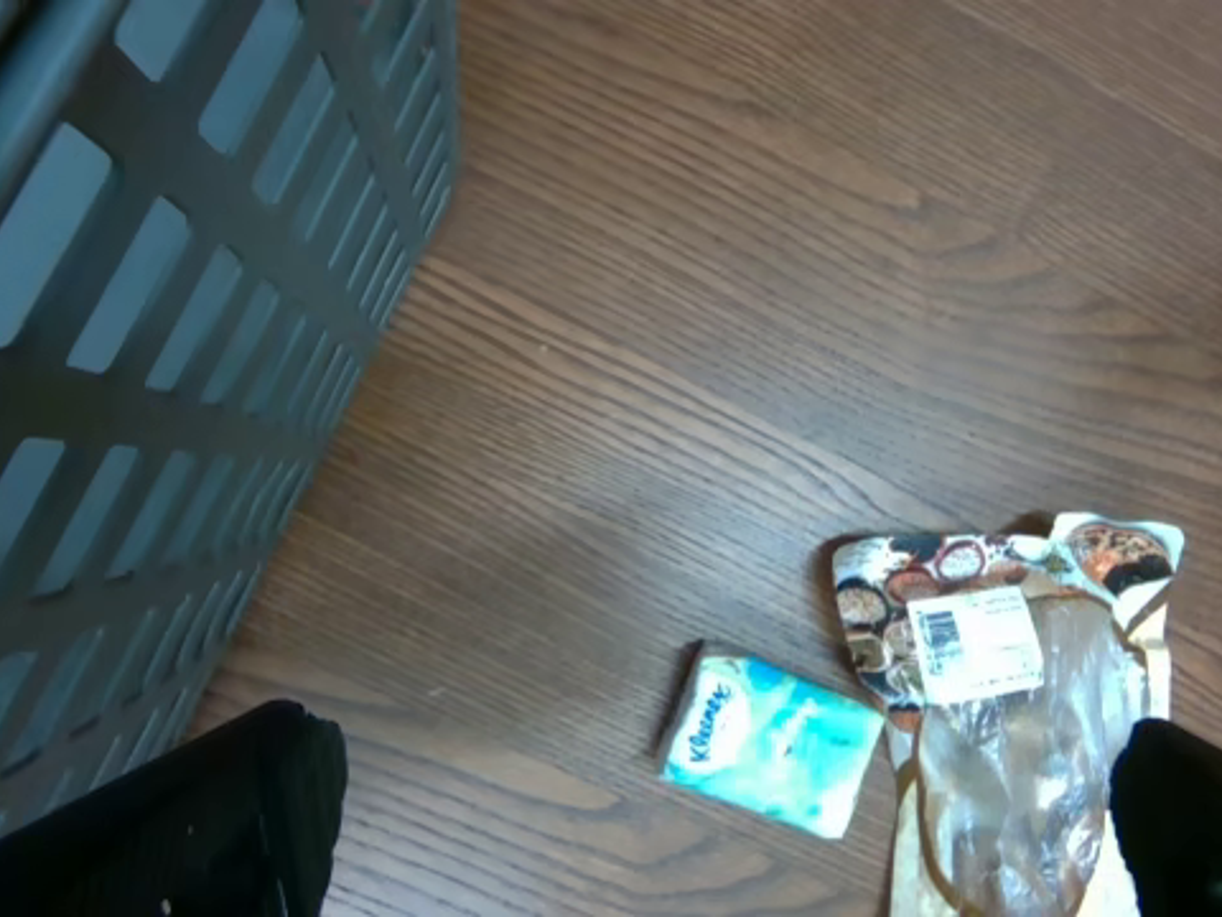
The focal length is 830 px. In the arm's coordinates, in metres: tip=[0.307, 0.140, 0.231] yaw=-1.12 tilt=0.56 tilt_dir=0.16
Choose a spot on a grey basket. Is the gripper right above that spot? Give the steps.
Grey basket: pixel (131, 304)
Where the gripper would land: (607, 593)
Offset right in the picture: about -0.086 m
Offset up in the picture: about 0.059 m
Picture right, in the arm's axes = (cos(yaw), sin(yaw)) = (cos(-1.12), sin(-1.12)) = (0.436, -0.900)
Picture up, in the arm's axes = (-sin(yaw), cos(yaw)) = (0.900, 0.436)
Move = offset right * picture right + offset up * picture up = -0.086 * (0.436, -0.900) + 0.059 * (0.900, 0.436) = (0.016, 0.103) m
Goal = tip + move = (0.307, 0.140) + (0.016, 0.103) = (0.323, 0.243) m
Distance to move = sqrt(0.016^2 + 0.103^2) = 0.104 m
Lined up (within 0.02 m)? 0.104 >= 0.02, so no
